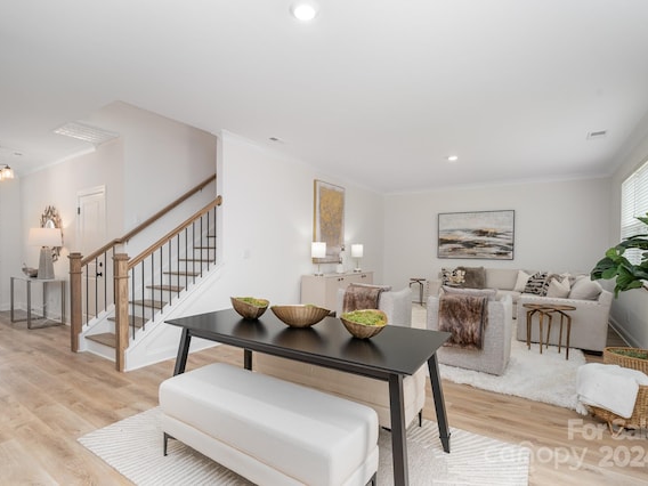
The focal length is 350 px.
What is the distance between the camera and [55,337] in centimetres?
467

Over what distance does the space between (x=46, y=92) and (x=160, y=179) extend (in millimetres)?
1957

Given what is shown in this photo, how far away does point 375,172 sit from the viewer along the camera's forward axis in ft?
20.9

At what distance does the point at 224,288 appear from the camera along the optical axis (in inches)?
169

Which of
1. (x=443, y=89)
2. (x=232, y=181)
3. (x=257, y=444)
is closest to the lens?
(x=257, y=444)

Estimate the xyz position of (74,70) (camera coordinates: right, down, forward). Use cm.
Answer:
(-198, -137, 276)

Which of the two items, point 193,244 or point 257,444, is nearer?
point 257,444

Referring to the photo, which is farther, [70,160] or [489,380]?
[70,160]

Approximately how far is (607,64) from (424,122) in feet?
5.16

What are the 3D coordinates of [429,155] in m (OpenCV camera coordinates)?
(1.55, -1.29, 5.19)

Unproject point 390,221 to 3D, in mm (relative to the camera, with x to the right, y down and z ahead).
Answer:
(1599, -505, 8438)

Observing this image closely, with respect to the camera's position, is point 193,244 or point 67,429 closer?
point 67,429

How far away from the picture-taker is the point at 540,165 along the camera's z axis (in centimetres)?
581

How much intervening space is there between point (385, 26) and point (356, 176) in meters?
4.48

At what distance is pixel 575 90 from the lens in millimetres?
3048

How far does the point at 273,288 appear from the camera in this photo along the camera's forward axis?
16.7 ft

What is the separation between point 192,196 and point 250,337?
4.12m

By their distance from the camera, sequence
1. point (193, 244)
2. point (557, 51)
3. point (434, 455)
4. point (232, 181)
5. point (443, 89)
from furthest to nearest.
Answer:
point (193, 244), point (232, 181), point (443, 89), point (557, 51), point (434, 455)

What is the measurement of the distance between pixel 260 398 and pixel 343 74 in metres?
2.41

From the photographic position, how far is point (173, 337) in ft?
12.8

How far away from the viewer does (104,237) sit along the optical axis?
4.99 m

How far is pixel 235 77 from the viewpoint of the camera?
2.86m

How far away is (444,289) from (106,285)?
14.4 ft
